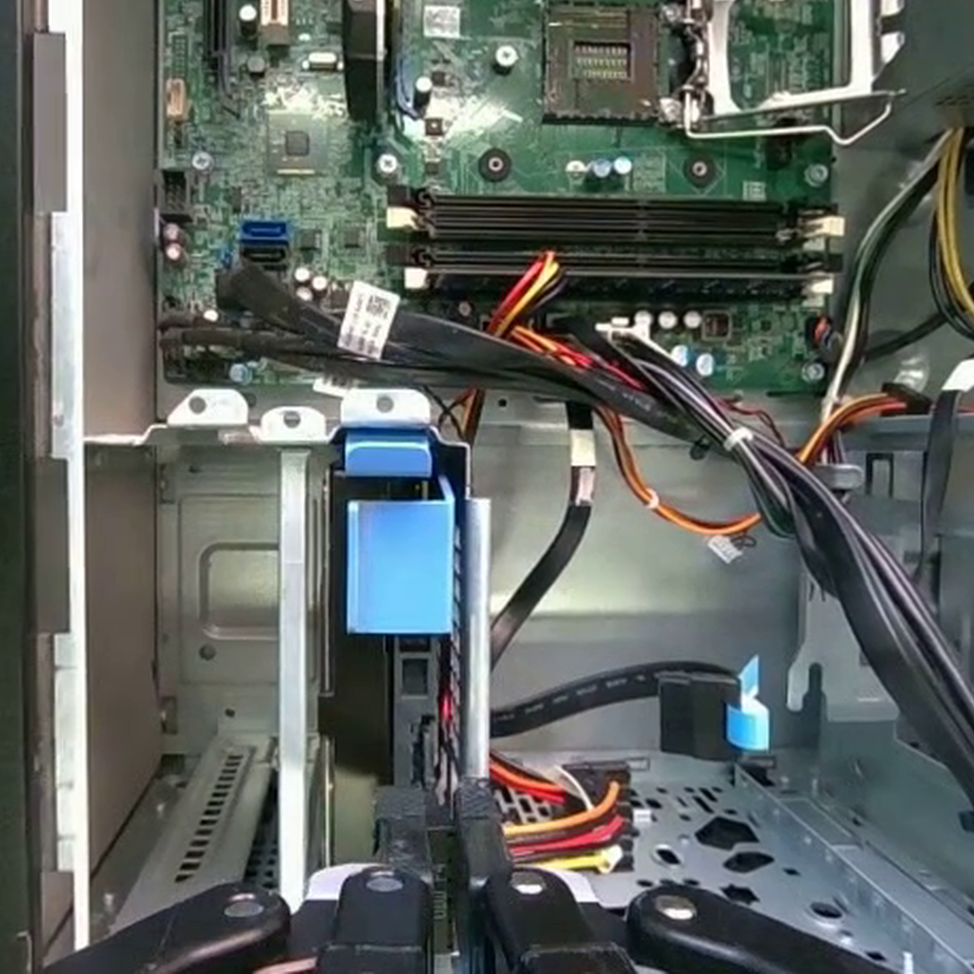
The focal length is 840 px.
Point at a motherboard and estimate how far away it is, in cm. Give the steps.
Position in the image: (409, 125)
Opposite edges: (159, 175), (831, 175)
Size in pixels = 831 - 159 = 672 px
Physical size ~ 24.1 cm
Depth = focal length * physical size / size in pixels = 840 * 24.1 / 672 = 30.1 cm
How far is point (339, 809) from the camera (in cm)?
17.1
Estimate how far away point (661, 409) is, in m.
0.25
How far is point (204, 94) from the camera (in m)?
0.30
